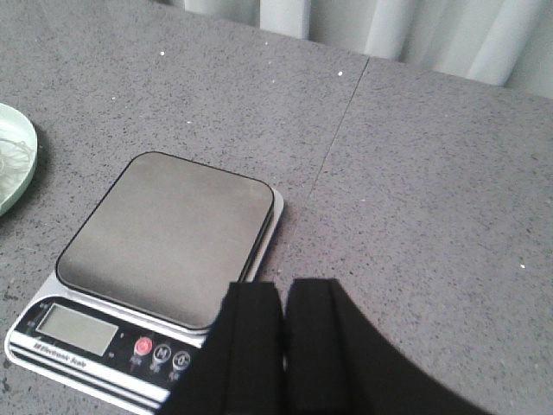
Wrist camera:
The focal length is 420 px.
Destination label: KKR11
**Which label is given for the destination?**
The destination label is KKR11.

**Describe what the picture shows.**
A digital scale sits on a speckled grey surface, with part of a pale green round item at the left edge and dark gripper fingers at the bottom.

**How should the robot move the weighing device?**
Grip its sides and keep it level.

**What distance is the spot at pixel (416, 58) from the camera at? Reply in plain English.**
Maybe 56.8 cm.

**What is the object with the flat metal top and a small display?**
It is an electronic scale.

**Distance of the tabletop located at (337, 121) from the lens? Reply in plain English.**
The depth is 48.5 cm.

